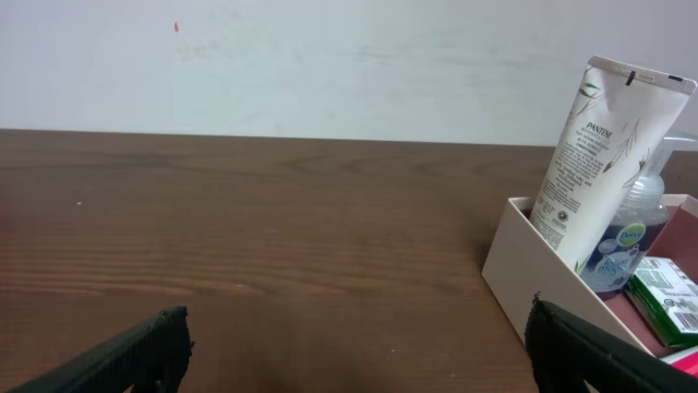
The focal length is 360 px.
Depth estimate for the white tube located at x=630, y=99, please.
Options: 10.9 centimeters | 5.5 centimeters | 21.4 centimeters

21.4 centimeters

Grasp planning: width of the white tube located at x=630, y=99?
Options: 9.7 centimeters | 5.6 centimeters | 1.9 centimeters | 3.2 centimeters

5.6 centimeters

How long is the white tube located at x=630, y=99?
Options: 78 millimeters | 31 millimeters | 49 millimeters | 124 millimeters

124 millimeters

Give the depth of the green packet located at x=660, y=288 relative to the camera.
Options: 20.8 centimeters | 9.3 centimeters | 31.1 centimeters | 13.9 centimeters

31.1 centimeters

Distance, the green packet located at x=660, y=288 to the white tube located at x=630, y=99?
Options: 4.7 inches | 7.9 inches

7.9 inches

